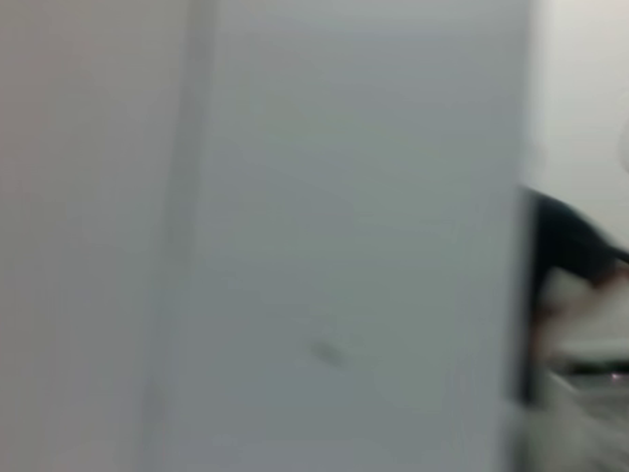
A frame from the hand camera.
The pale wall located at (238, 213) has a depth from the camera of 99.7 centimetres.
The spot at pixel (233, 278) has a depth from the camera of 98.7 centimetres.
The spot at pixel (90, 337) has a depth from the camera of 82.1 centimetres.
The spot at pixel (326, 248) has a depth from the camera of 96.1 centimetres.
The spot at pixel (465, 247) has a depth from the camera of 92.1 centimetres.
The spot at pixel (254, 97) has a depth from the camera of 101.1 centimetres.
